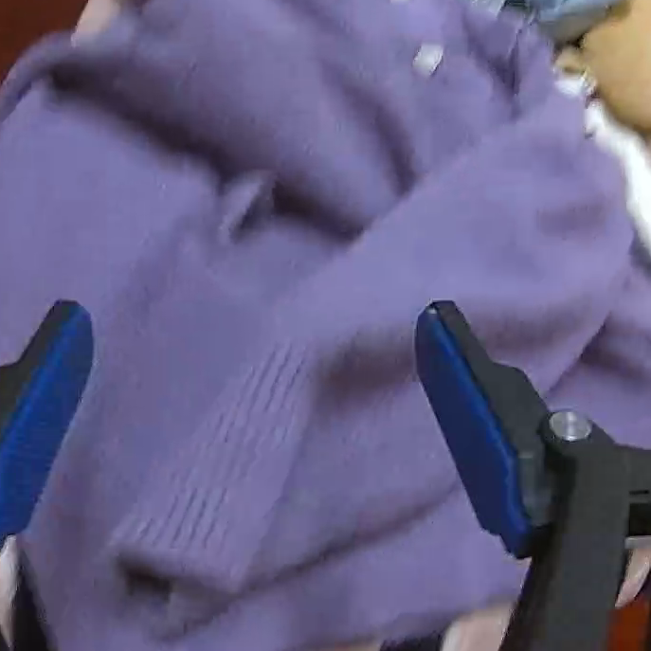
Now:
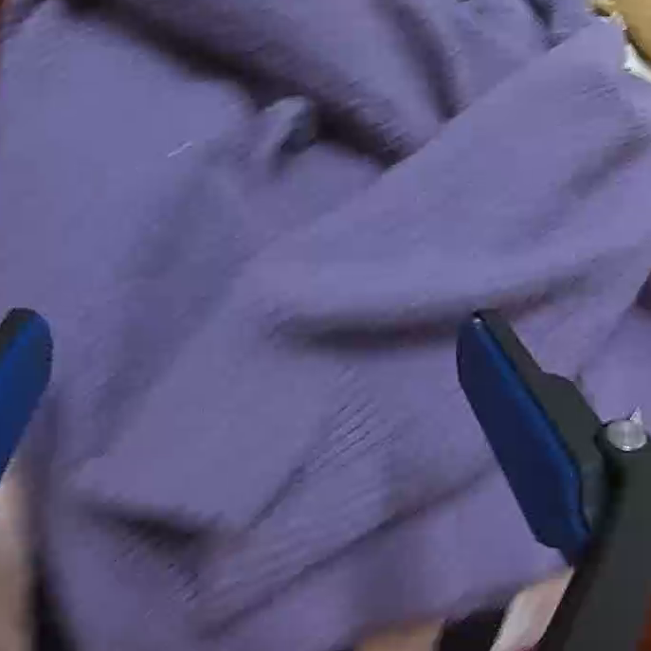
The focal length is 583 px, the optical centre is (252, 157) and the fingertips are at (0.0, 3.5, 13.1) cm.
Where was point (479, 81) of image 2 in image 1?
[439, 153]
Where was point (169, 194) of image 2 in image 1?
[146, 262]
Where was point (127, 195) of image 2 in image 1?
[106, 267]
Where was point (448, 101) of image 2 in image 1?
[406, 173]
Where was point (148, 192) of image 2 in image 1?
[127, 261]
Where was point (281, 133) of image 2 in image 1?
[243, 206]
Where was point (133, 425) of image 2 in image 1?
[107, 469]
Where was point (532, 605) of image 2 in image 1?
[469, 637]
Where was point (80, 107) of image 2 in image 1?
[66, 186]
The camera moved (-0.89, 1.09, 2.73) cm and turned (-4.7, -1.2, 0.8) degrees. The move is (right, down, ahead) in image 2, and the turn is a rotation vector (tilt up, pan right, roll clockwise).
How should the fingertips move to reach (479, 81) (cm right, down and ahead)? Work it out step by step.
Match in image 1: (439, 153)
Lens distortion: too large to triangulate
Estimated depth: about 29.5 cm
Right of the camera: about 12.3 cm
Down from the camera: about -4.1 cm
Offset = (right, down, depth) - fingertips = (12.3, -4.1, 29.5) - (0.0, 3.5, 13.1) = (12.3, -7.6, 16.4) cm
Between the fingers? no
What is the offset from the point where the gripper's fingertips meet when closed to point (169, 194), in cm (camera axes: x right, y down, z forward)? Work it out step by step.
Match in image 1: (146, 262)
Lens distortion: too large to triangulate
Estimated depth: about 17.1 cm
Right of the camera = (x - centre x) * depth / focal length = (169 - 252) * 17.1 / 583 = -2.4 cm
Down from the camera = (y - centre y) * depth / focal length = (194 - 157) * 17.1 / 583 = 1.1 cm
Offset = (right, down, depth) - fingertips = (-2.4, 1.1, 17.1) - (0.0, 3.5, 13.1) = (-2.4, -2.4, 4.0) cm
Between the fingers? no
